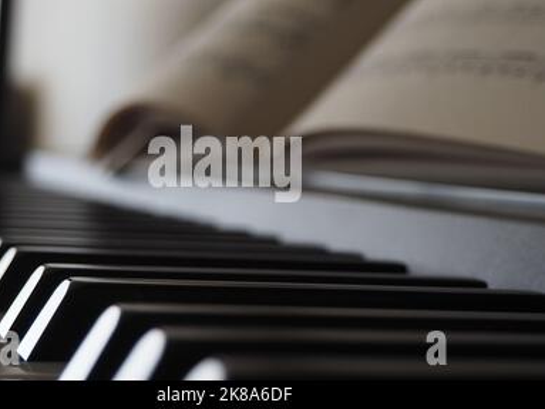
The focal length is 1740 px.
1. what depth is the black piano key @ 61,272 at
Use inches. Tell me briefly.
The distance between the lens and the black piano key @ 61,272 is 12.6 inches.
